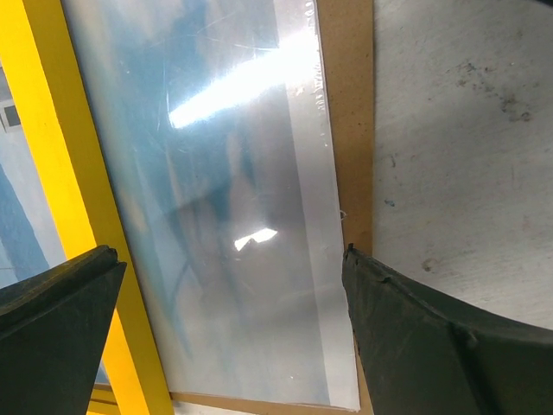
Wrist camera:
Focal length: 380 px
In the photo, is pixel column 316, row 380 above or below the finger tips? In the photo, pixel column 316, row 380 is below the finger tips.
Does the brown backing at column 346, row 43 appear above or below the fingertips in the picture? The brown backing at column 346, row 43 appears above the fingertips in the picture.
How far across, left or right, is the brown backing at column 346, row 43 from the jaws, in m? Looks like 0.041 metres right.
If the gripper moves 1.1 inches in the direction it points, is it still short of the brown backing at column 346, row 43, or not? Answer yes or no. Yes.
